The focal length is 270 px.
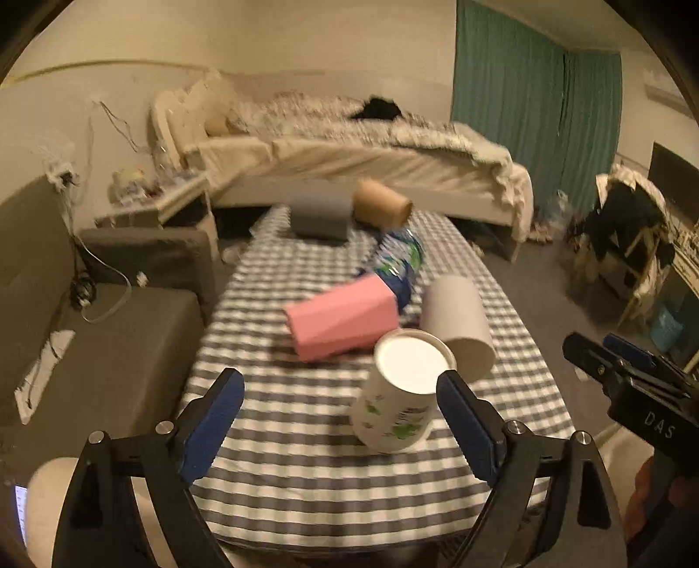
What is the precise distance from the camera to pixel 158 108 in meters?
0.84

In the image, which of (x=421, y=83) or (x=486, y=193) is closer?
(x=486, y=193)

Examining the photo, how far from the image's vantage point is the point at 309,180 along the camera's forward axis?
119.3 centimetres

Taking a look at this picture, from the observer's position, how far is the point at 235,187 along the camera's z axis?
1198 millimetres

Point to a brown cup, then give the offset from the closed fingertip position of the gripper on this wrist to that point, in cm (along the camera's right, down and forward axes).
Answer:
(382, 210), offset (7.1, -18.2, 29.3)

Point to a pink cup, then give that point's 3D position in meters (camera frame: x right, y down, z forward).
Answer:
(345, 317), at (0.005, 0.015, 0.230)

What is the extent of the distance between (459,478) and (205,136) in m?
1.84

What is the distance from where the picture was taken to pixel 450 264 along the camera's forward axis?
39.9cm

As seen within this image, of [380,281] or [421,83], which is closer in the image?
[380,281]

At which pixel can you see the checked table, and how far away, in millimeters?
(306, 481), 163 millimeters

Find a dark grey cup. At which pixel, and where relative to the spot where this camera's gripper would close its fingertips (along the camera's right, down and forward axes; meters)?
[321,216], offset (-0.027, -0.161, 0.268)

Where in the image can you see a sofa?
(88, 328)

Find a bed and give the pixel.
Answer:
[350, 153]

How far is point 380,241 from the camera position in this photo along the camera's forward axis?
1.039 ft

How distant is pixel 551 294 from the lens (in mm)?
1232

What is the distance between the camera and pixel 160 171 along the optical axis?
2.651 feet

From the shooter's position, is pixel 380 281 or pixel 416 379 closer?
pixel 416 379

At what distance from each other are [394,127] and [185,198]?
3.395 ft

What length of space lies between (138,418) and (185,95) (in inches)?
64.47

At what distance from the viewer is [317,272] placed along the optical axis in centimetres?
36.2

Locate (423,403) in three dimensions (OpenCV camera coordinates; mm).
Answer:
(50, 62, 148)

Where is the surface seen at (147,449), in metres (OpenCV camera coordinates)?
(-0.056, 0.044, 0.055)

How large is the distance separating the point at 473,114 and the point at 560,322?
230.8 cm
